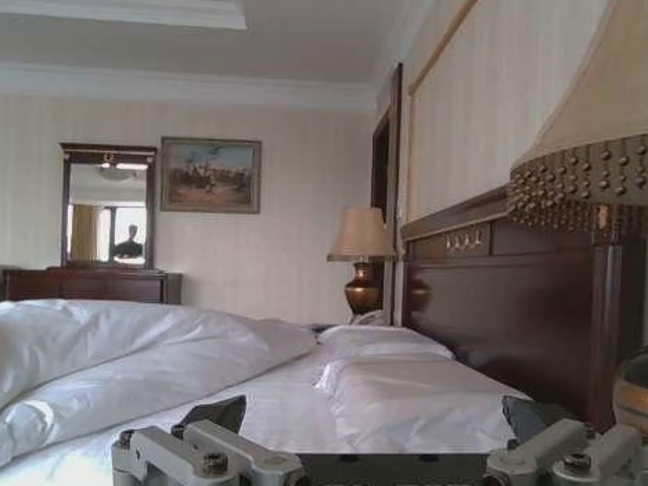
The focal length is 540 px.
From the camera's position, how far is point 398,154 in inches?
135.36

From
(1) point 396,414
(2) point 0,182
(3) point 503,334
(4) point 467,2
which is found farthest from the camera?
(2) point 0,182

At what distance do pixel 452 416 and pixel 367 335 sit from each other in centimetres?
114.3

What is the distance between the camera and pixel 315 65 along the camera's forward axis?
4253 millimetres

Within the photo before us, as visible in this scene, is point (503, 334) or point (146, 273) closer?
point (503, 334)

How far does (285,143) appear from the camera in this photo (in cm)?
461.1

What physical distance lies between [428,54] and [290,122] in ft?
6.643

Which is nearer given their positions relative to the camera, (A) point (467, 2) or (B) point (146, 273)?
(A) point (467, 2)

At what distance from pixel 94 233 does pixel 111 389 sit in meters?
3.519

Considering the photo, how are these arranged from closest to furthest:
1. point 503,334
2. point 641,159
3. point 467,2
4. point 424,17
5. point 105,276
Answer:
point 641,159, point 503,334, point 467,2, point 424,17, point 105,276

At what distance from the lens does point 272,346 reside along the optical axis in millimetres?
1853

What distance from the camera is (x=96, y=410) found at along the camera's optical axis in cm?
115.4

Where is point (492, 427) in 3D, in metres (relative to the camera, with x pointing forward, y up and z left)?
(1.054, -0.372, -0.339)

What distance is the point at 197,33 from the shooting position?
12.329 feet

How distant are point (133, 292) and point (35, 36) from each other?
1879mm

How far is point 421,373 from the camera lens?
1.370m

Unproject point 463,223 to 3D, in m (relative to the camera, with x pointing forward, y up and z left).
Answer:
(1.850, 0.065, -0.477)

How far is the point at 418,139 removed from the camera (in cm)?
288.7

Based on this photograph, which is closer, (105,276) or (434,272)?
(434,272)

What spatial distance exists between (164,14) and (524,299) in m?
3.143

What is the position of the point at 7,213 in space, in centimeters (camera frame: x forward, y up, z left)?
(446.0, 22.7, 252.8)

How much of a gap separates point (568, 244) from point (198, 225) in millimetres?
3732

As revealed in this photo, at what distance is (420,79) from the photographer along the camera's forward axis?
2897 millimetres
